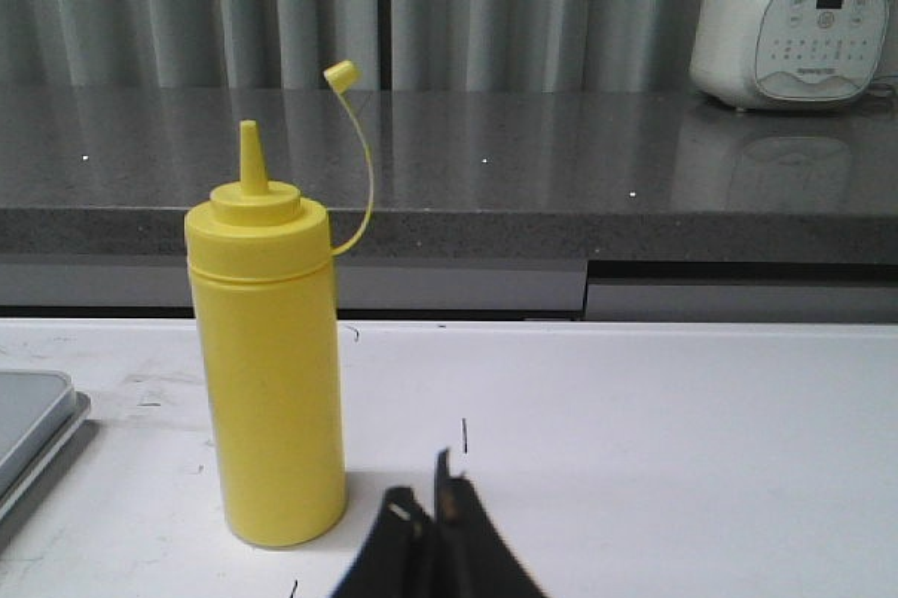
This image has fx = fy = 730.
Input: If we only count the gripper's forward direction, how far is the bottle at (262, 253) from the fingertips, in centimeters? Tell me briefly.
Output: The approach-axis offset between the TCP and the bottle at (262, 253) is 19.2 centimeters.
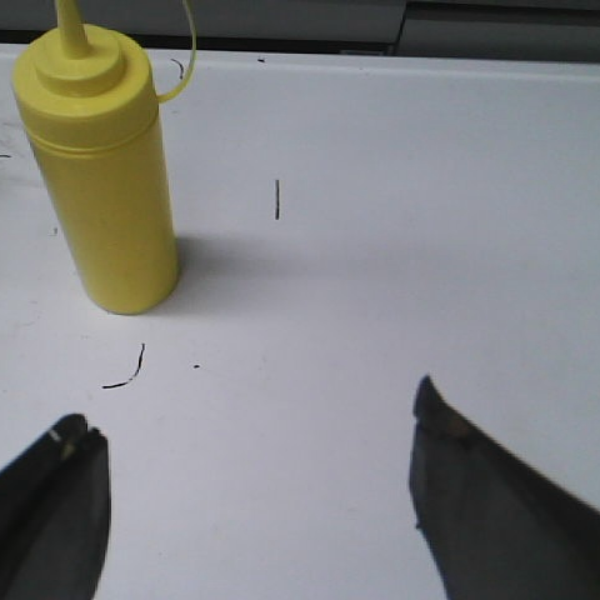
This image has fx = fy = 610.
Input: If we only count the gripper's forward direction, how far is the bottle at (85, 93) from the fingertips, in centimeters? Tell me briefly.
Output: The approach-axis offset between the TCP and the bottle at (85, 93) is 17.2 centimeters.
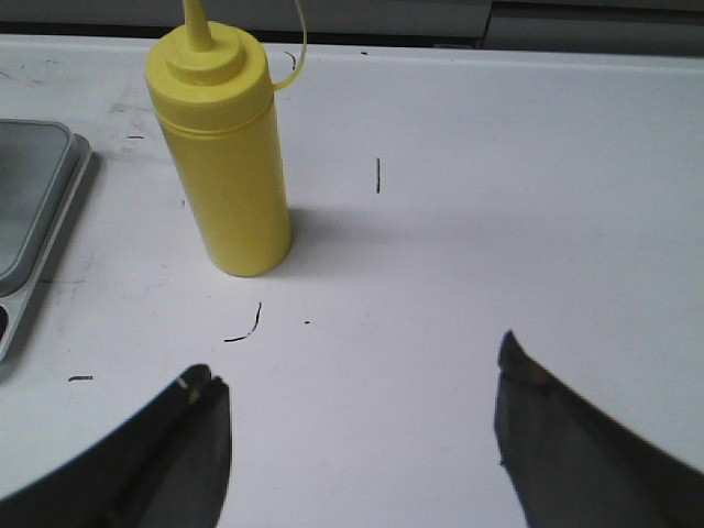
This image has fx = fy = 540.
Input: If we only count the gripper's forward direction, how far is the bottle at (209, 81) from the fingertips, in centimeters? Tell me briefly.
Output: The approach-axis offset between the TCP and the bottle at (209, 81) is 17.2 centimeters.
